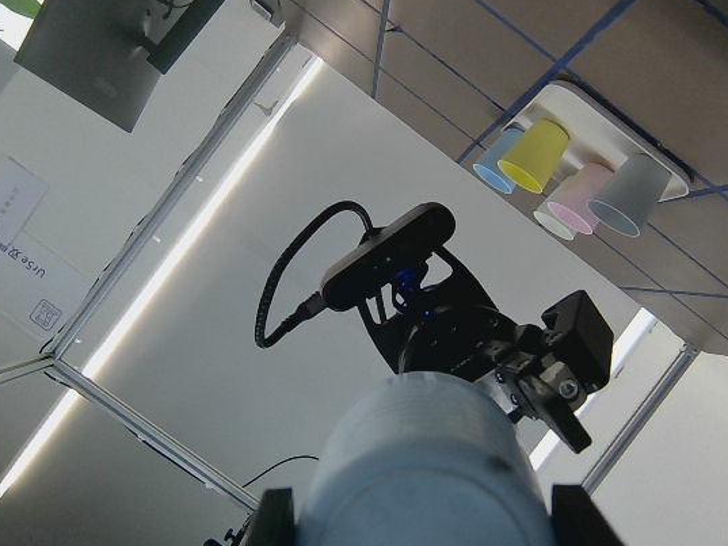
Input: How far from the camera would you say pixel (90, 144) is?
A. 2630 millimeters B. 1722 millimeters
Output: A. 2630 millimeters
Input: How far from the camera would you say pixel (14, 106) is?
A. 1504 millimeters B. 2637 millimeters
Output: B. 2637 millimeters
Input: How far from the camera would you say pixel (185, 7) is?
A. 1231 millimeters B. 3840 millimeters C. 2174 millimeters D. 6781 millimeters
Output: A. 1231 millimeters
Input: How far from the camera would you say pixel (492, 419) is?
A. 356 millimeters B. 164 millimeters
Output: B. 164 millimeters
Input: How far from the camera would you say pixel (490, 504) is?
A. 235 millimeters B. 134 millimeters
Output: B. 134 millimeters
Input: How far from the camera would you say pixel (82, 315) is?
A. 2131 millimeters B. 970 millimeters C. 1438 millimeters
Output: C. 1438 millimeters
